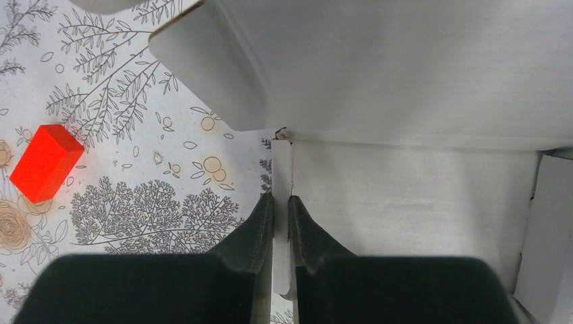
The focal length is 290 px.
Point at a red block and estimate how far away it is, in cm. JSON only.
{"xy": [54, 150], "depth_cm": 18.0}
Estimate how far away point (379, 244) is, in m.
0.156
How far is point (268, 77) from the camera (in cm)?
9.3
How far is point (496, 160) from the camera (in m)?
0.138
